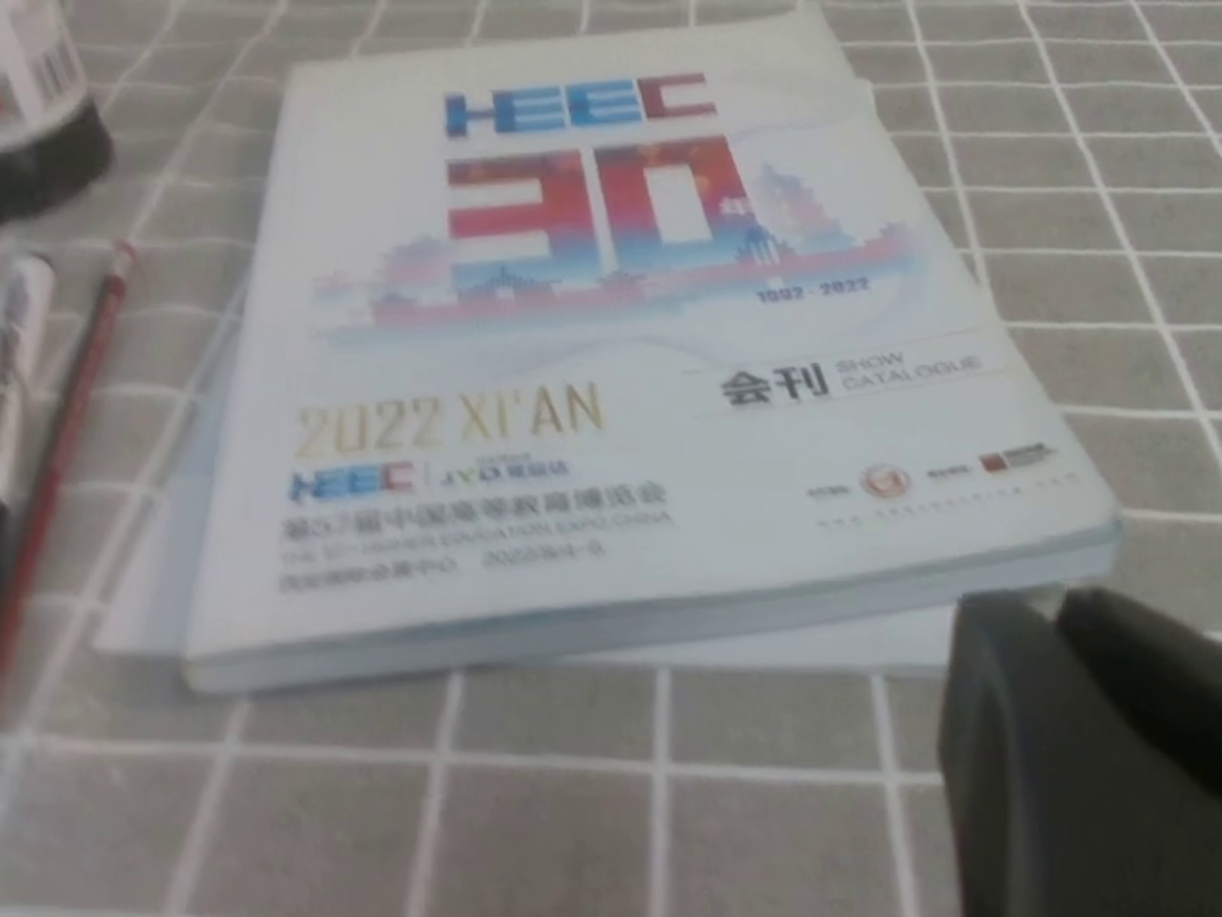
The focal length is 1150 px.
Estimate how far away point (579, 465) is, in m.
0.29
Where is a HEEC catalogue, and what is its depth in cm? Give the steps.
Location: (631, 325)
Edges: (229, 380), (990, 302)
Span in pixels = sqrt((990 - 229)**2 + (380 - 302)**2) = 765 px
True span ~ 21.3 cm
Depth = focal length * true span / span in pixels = 1150 * 21.3 / 765 = 32.0 cm
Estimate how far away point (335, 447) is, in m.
0.30
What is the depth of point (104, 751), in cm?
25.7
